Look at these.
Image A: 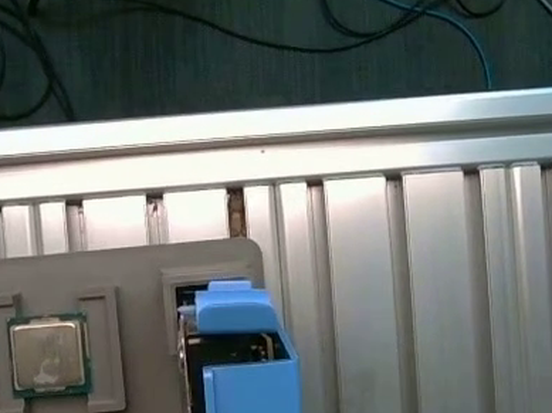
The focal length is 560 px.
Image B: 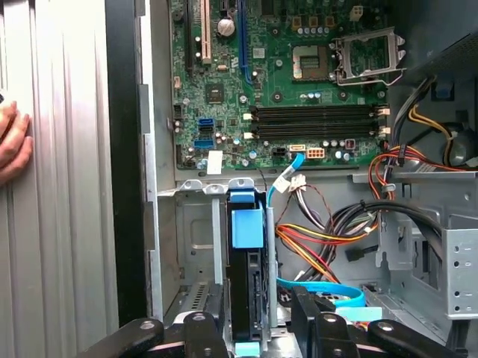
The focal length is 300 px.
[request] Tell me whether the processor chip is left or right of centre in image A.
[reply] left
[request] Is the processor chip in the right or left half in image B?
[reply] right
